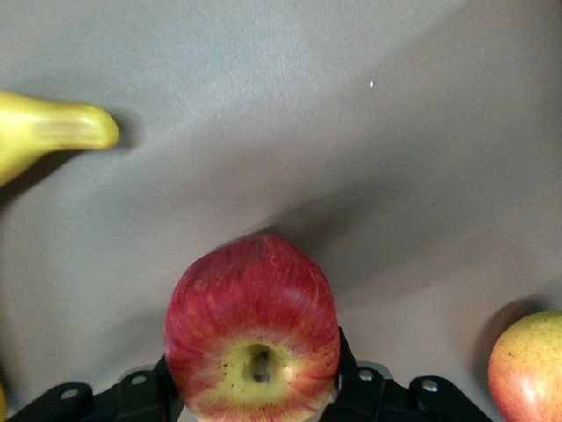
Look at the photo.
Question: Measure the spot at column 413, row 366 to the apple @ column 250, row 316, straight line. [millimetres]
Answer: 133 mm.

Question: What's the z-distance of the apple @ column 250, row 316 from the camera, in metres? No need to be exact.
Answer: 0.11 m.

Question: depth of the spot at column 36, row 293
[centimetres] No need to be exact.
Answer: 16 cm.

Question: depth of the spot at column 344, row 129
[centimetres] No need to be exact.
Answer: 16 cm.

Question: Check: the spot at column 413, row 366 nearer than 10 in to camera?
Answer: Yes.

